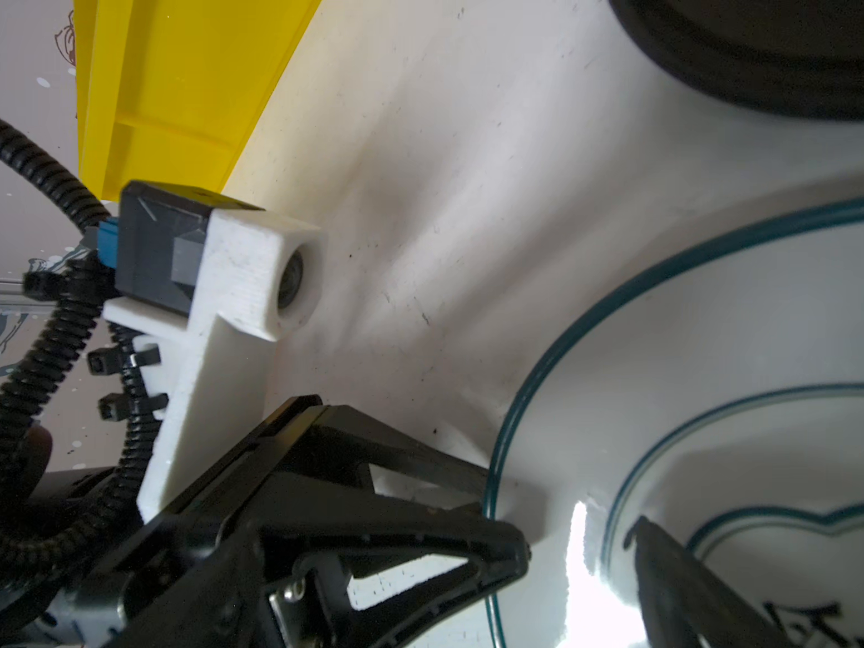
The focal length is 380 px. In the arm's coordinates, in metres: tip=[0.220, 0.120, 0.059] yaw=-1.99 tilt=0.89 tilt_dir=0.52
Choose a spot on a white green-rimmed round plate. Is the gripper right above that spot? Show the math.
White green-rimmed round plate: at (758, 401)
Going straight down, the gripper lands at: (546, 491)
Gap right in the picture ≈ 0.056 m
Gap up in the picture ≈ 0.035 m
Picture right, in the arm's axes = (cos(yaw), sin(yaw)) = (cos(-1.99), sin(-1.99)) = (-0.407, -0.913)
Picture up, in the arm's axes = (-sin(yaw), cos(yaw)) = (0.913, -0.407)
Move = gap right × picture right + gap up × picture up = 0.056 × (-0.407, -0.913) + 0.035 × (0.913, -0.407) = (0.009, -0.065) m
Target = tip + move = (0.220, 0.120) + (0.009, -0.065) = (0.229, 0.055) m
Length of the move = √(0.009² + (-0.065)²) = 0.066 m
Lined up (within 0.02 m)? 0.066 ≥ 0.02, so no
